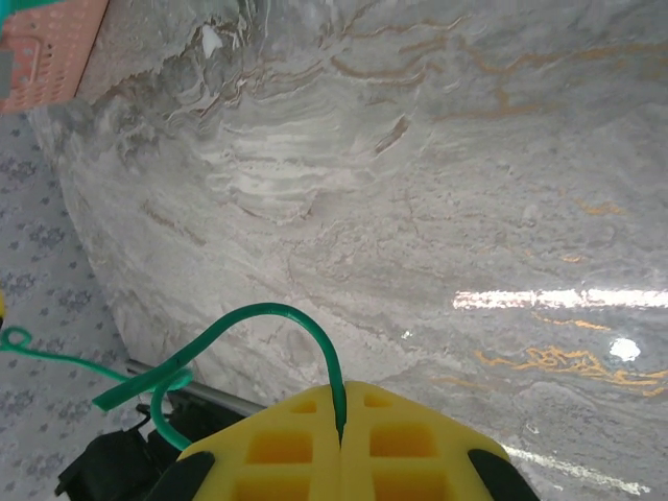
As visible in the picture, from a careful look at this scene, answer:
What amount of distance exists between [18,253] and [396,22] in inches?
28.56

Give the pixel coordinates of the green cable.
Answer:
[262,311]

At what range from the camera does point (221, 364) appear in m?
0.427

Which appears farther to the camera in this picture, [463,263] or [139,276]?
[139,276]

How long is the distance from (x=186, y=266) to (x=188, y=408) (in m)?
0.209

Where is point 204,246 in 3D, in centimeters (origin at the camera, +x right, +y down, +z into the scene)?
(-11.6, -0.4, 36.0)

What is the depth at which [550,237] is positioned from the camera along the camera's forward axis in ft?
0.515

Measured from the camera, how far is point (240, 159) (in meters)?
0.278

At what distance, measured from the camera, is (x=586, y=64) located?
0.131 m

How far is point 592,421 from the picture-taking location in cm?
17.1

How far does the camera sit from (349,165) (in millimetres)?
214

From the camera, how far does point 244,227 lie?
304mm

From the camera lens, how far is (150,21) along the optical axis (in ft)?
0.972

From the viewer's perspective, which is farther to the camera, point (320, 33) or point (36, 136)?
point (36, 136)

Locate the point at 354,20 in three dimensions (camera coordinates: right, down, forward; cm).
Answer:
(0.9, -10.4, 18.3)

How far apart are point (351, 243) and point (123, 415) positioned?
703 mm

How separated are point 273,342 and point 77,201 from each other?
0.441 meters

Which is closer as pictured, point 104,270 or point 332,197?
point 332,197
